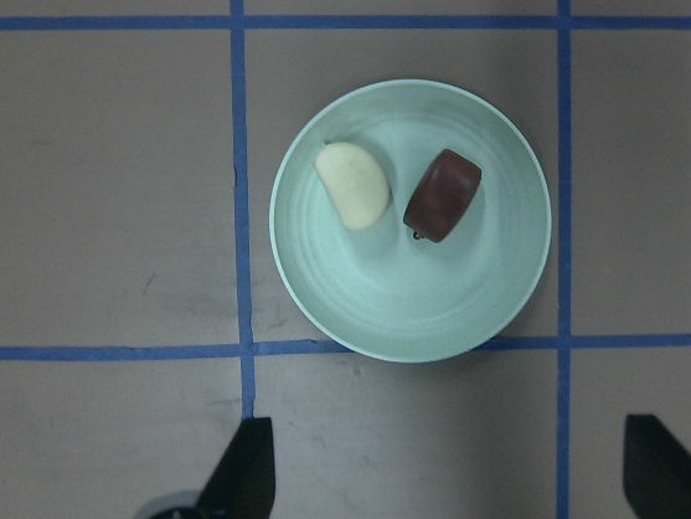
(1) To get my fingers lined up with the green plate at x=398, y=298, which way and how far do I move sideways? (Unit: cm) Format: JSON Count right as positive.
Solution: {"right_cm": -1.4}
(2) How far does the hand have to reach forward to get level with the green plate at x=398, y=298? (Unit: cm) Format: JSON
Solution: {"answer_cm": 27.2}
